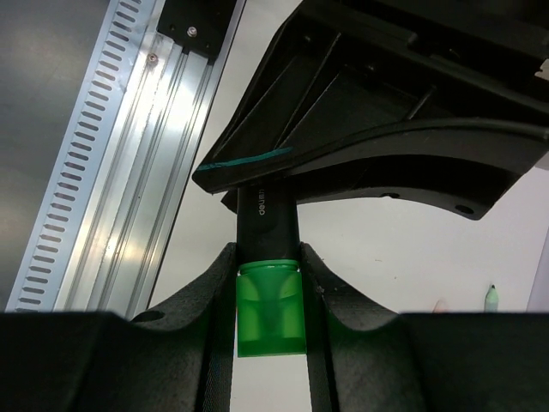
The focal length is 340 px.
* **closest between the point at [371, 248] and the point at [279, 39]:** The point at [279, 39].
* **closest between the point at [366, 312] and the point at [248, 206]:** The point at [366, 312].
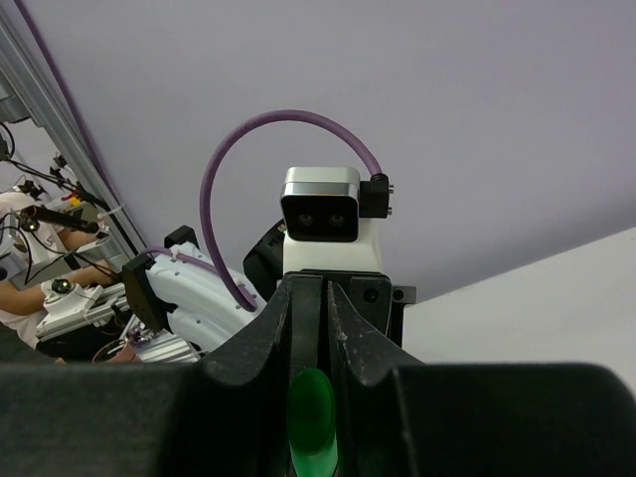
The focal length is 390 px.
* **closest between the point at [365, 17] and the point at [431, 274]:** The point at [365, 17].
